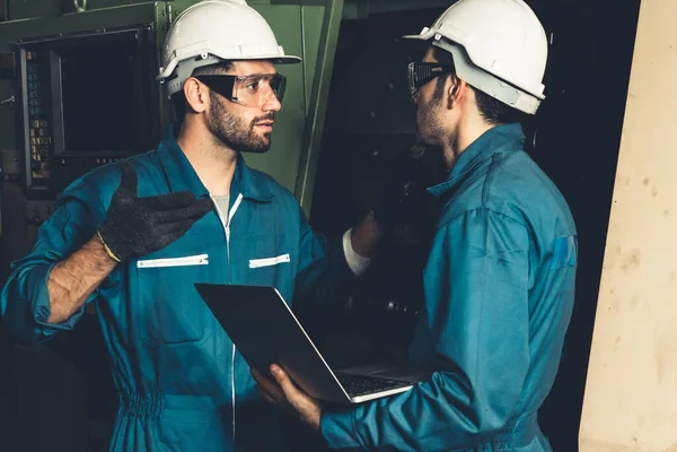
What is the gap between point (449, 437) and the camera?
5.05 feet

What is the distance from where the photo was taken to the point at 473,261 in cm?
151

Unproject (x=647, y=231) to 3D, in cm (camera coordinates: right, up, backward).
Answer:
(64, -1, -189)

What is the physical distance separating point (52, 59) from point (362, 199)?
0.98 meters

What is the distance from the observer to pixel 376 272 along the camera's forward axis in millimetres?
2309

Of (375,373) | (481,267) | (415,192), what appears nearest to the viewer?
(481,267)

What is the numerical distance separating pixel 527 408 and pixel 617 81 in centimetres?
83

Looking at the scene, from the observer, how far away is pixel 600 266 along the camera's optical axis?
6.61 ft

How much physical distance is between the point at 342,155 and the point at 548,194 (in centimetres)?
95

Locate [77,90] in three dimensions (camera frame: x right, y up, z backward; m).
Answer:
(-0.74, 0.38, -2.56)

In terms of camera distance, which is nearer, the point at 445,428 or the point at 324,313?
the point at 445,428

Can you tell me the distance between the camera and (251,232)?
2.10 meters

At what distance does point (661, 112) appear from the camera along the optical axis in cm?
188

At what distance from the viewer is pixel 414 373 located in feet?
5.58

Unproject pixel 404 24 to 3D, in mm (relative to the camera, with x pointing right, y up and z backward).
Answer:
(177, 539, -2434)

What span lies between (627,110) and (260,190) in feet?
2.76

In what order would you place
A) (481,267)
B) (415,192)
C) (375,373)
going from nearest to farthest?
(481,267), (375,373), (415,192)

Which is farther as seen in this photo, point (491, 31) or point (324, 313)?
point (324, 313)

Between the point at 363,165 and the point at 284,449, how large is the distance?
2.54 feet

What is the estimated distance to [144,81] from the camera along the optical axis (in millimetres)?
2357

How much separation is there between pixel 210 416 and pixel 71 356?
29.5 inches

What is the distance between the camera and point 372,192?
2.37 meters

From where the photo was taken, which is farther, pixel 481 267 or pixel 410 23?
pixel 410 23
